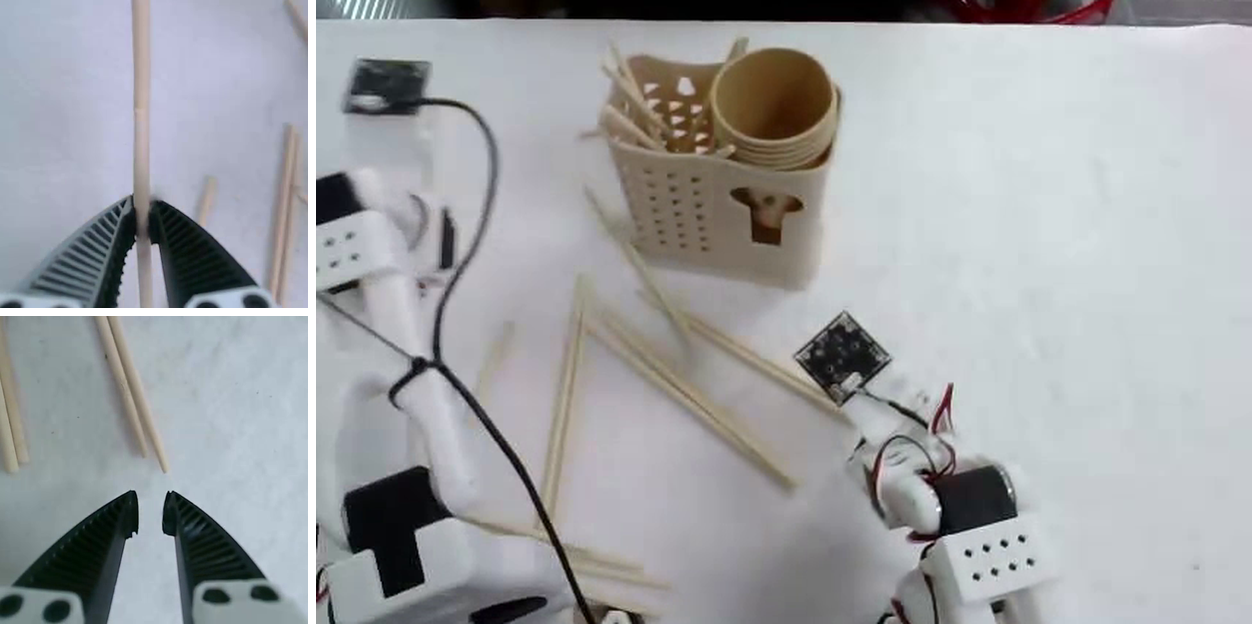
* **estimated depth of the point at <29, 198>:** 24cm
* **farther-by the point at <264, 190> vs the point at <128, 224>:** 10cm
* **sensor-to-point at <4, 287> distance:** 25cm
